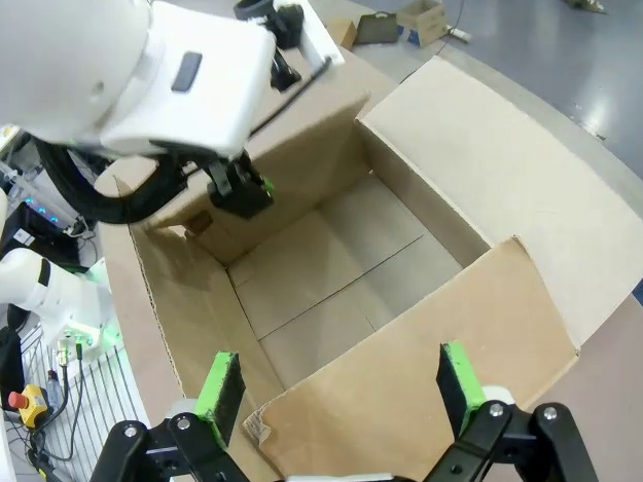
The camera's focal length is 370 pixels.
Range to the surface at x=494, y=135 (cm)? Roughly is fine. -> 34
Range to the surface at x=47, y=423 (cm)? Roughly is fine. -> 61
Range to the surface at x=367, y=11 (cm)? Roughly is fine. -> 234
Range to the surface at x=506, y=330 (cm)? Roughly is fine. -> 24
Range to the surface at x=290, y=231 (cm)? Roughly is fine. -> 50
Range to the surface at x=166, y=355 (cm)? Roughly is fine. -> 47
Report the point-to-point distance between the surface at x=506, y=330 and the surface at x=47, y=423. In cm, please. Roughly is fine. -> 92
